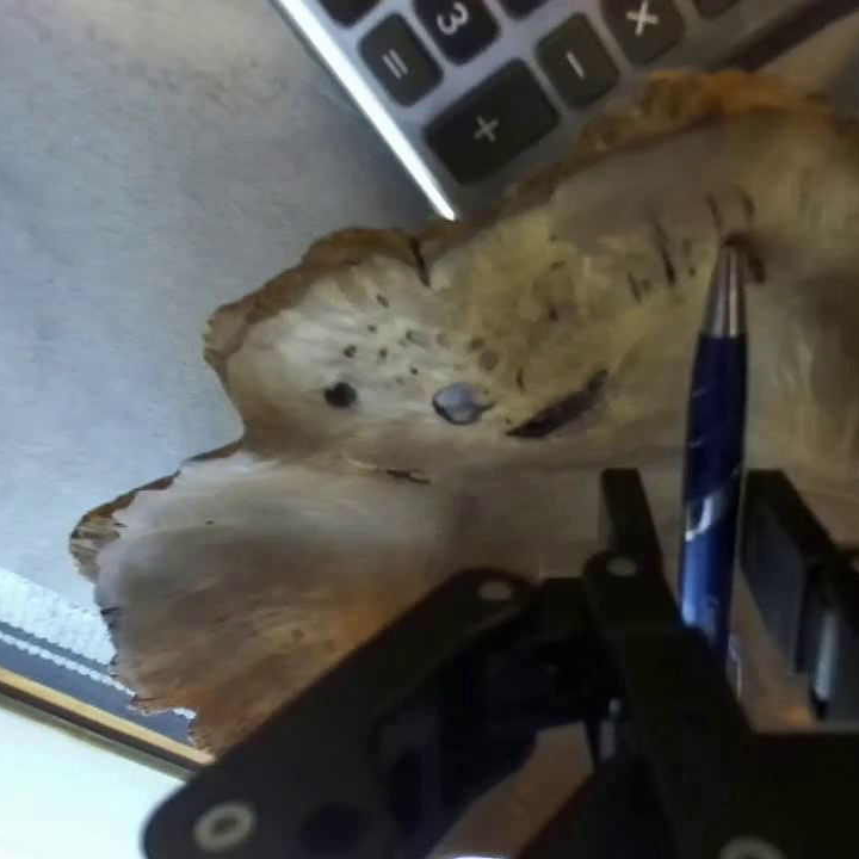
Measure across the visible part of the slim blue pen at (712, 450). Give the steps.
True size: about 1.0 cm
Edge pixels: (685, 448), (744, 453)
Size in pixels = sqrt((744 - 685)^2 + (453 - 448)^2) = 59 px
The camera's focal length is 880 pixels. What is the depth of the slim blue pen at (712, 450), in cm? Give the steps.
Distance from the camera = focal length * true size / size in pixels = 880 * 1.0 / 59 = 14.9 cm
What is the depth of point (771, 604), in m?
0.15
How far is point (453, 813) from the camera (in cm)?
11.1
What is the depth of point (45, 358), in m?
0.24
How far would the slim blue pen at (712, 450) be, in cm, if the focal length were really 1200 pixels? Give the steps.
Distance from the camera = focal length * true size / size in pixels = 1200 * 1.0 / 59 = 20.3 cm
